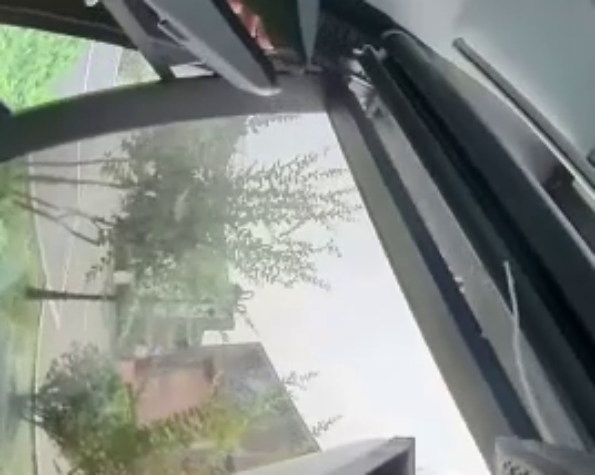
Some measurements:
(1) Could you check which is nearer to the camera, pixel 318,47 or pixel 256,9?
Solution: pixel 256,9
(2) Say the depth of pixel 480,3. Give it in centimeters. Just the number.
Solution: 37.5
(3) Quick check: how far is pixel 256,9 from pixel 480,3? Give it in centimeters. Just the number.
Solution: 36.1
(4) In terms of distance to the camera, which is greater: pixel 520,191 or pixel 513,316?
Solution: pixel 520,191
